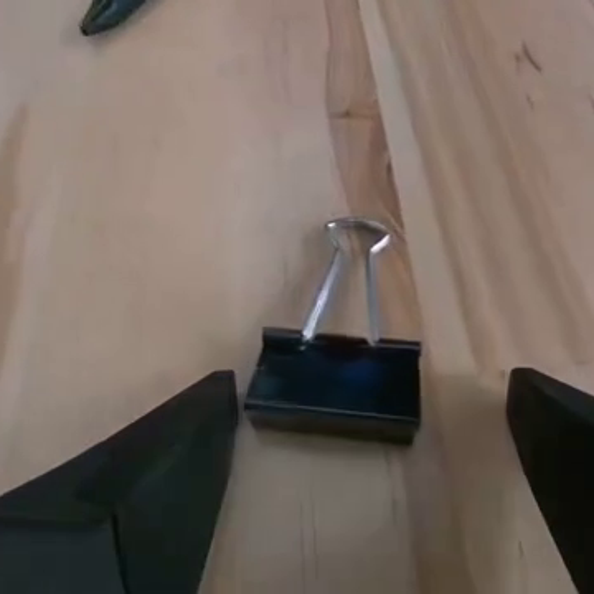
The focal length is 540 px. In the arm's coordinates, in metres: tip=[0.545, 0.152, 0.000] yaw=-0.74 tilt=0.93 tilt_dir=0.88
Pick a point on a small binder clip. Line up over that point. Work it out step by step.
Small binder clip: pixel (335, 380)
Spot straight below the gripper: (382, 387)
Error right in the picture ≈ -0.009 m
Error up in the picture ≈ -0.002 m
Picture right, in the arm's axes = (cos(yaw), sin(yaw)) = (cos(-0.74), sin(-0.74)) = (0.738, -0.674)
Picture up, in the arm's axes = (-sin(yaw), cos(yaw)) = (0.674, 0.738)
Move = error right × picture right + error up × picture up = -0.009 × (0.738, -0.674) + (-0.002) × (0.674, 0.738) = (-0.008, 0.005) m
Goal = tip + move = (0.545, 0.152) + (-0.008, 0.005) = (0.537, 0.157) m
Distance to move = √((-0.008)² + 0.005²) = 0.009 m
Lined up already (within 0.02 m)? 0.009 < 0.02, so yes
